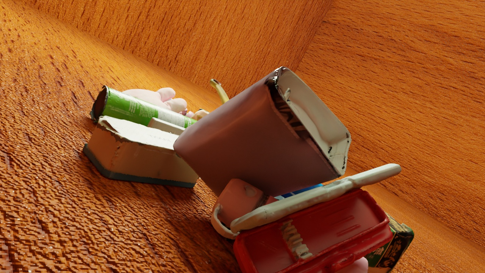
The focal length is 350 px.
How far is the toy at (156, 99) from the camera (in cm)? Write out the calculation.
Edge pixels: (123, 91), (186, 113)
True size across the view ≈ 15.1 cm
Size in pixels = √((186 − 123)² + (113 − 91)²) = 67 px
Depth = focal length × true size / size in pixels = 350 × 15.1 / 67 = 78.9 cm
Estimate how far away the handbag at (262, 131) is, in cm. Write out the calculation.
Edge pixels: (209, 187), (328, 108)
True size across the view ≈ 19.4 cm
Size in pixels = √((328 − 209)² + (187 − 108)²) = 143 px
Depth = focal length × true size / size in pixels = 350 × 19.4 / 143 = 47.5 cm
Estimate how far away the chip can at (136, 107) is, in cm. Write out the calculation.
Edge pixels: (102, 87), (194, 123)
True size across the view ≈ 19.6 cm
Size in pixels = √((194 − 102)² + (123 − 87)²) = 99 px
Depth = focal length × true size / size in pixels = 350 × 19.6 / 99 = 69.3 cm
